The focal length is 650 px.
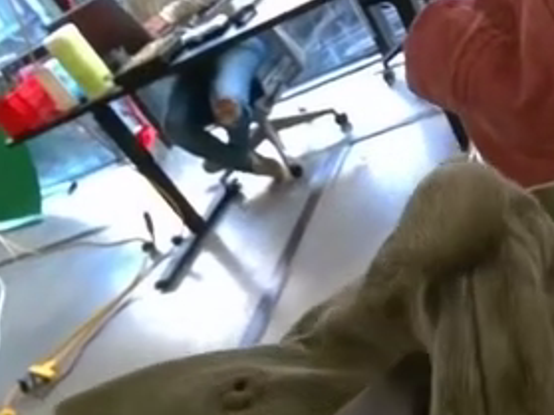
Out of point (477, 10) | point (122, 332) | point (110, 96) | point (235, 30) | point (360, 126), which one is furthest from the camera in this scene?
point (360, 126)

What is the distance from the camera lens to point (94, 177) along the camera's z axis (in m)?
4.634

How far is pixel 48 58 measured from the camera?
7.941ft

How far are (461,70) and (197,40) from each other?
6.089 ft

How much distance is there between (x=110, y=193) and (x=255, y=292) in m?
2.077

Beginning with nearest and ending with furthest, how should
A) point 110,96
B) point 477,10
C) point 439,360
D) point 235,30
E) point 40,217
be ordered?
point 439,360
point 477,10
point 235,30
point 110,96
point 40,217

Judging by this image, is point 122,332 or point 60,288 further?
point 60,288

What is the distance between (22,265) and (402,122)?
2.500 metres

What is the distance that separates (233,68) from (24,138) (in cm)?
82.9

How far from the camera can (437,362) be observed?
0.268ft

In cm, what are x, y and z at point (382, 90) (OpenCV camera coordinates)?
(55.4, -60.5, 336.3)

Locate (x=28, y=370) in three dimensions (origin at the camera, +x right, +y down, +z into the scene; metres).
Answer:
(-1.033, 0.705, 2.970)

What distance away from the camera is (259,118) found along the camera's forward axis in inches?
119.62

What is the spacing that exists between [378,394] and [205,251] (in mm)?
2919

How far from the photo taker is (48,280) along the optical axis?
12.250ft

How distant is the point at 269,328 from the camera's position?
220.1 cm

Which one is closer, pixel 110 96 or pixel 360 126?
pixel 110 96

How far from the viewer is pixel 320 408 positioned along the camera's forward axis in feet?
0.404

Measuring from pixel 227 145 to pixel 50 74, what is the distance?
31.16 inches

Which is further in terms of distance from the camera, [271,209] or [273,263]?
[271,209]

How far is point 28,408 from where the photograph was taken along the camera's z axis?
2689mm

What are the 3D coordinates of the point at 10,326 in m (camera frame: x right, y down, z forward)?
(-1.286, 0.605, 3.495)

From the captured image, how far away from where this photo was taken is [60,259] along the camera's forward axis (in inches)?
153.67
